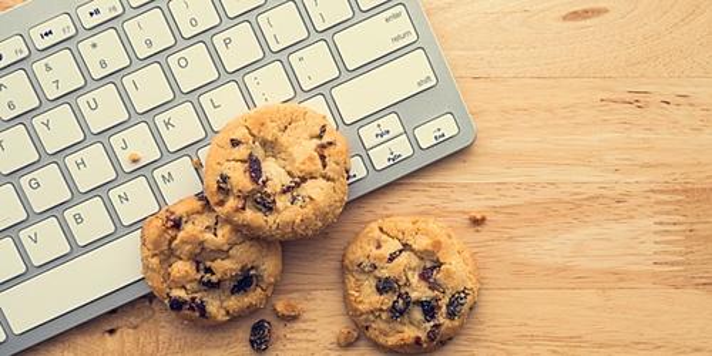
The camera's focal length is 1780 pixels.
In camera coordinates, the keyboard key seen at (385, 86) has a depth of 69.7 centimetres.
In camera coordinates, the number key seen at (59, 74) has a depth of 69.2 centimetres.
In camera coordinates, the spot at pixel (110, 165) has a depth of 69.4 centimetres.
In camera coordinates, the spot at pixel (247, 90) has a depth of 69.6 centimetres.
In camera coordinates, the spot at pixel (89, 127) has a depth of 69.4 centimetres.
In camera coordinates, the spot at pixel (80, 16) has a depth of 69.2 centimetres.
